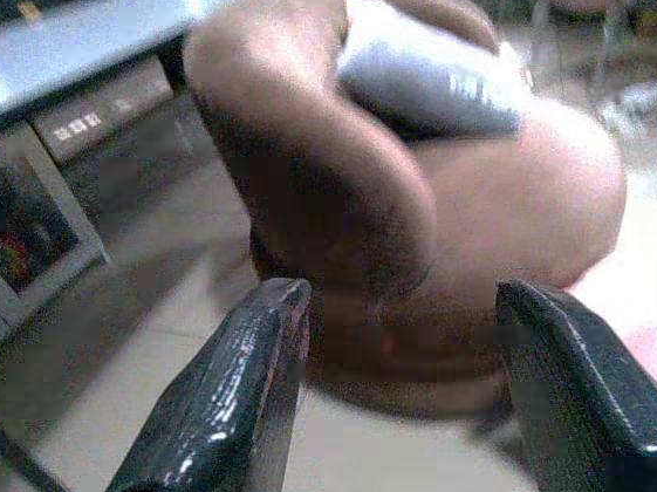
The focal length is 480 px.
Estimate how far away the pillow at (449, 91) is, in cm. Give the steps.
True span ≈ 36.7 cm
Opposite edges: (345, 42), (519, 124)
Apparent span = √((519 − 345)² + (124 − 42)²) = 192 px
Depth = focal length × true span ÷ apparent span = 480 × 36.7 ÷ 192 = 91.8 cm
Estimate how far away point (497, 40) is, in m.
1.114
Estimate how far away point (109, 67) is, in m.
0.684
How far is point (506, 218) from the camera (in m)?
0.754
